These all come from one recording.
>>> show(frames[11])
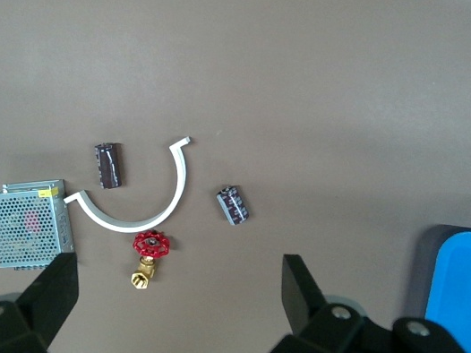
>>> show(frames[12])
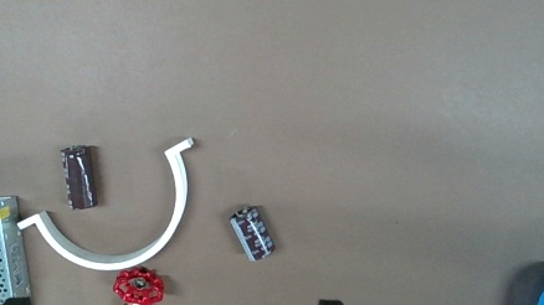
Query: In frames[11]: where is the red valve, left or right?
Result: left
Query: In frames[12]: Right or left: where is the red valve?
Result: left
